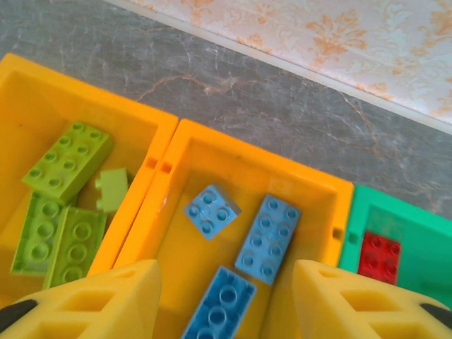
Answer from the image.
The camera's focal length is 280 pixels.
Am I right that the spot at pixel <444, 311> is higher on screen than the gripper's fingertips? No.
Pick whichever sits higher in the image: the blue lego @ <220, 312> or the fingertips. The fingertips are higher in the image.
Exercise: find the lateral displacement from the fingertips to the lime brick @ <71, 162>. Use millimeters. About 117 millimeters to the left, I think.
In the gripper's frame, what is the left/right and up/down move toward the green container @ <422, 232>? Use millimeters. You'd move 133 millimeters to the right and 47 millimeters down.
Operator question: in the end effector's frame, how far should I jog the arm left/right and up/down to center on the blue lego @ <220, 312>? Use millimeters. To center the blue lego @ <220, 312> on the tool axis, the gripper moves 4 millimeters to the left and 106 millimeters down.
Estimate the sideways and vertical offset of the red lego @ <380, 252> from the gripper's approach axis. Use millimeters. To line the gripper up with the red lego @ <380, 252> in its own frame, it should move 124 millimeters to the right and 85 millimeters down.
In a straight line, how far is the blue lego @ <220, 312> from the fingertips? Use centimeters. Looks like 12.4 centimeters.
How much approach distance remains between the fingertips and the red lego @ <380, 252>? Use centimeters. Approximately 10.4 centimeters.
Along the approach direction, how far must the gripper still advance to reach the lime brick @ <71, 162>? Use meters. The lime brick @ <71, 162>: 0.119 meters.
